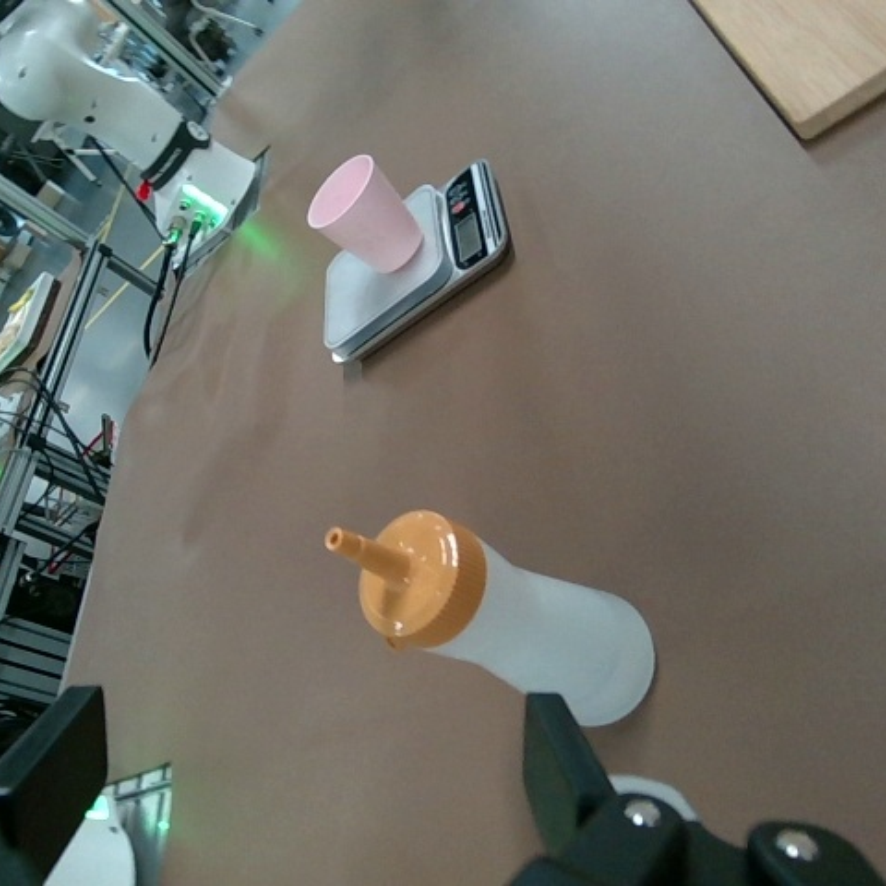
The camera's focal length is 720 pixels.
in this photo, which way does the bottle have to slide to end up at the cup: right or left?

left

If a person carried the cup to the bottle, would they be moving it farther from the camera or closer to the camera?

closer

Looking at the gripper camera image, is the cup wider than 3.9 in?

no

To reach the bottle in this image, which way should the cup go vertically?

down

